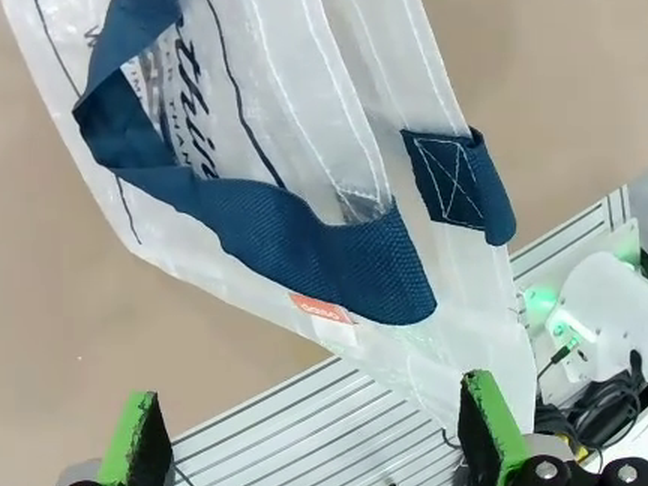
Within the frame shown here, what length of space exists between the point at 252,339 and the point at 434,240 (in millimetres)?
297

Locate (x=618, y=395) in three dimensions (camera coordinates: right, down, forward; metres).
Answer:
(0.531, 0.273, 0.853)

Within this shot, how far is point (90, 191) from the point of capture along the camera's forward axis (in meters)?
0.37

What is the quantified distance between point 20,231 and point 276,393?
38.7 centimetres

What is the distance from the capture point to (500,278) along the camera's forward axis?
168 mm

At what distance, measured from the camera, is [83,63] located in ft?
1.10

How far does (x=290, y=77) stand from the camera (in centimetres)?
13.6

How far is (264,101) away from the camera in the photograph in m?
0.15

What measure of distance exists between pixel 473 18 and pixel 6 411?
1.695 feet

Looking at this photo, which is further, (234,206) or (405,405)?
(405,405)

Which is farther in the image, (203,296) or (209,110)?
(203,296)

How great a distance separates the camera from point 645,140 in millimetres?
529

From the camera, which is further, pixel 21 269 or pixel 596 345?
pixel 596 345

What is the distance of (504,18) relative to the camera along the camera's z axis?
426mm

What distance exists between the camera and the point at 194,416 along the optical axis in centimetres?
45.3

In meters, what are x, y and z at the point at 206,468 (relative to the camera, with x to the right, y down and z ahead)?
(-0.152, 0.291, 0.650)

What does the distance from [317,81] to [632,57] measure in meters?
0.51

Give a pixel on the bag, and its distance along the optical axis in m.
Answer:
[284, 81], 0.139 m
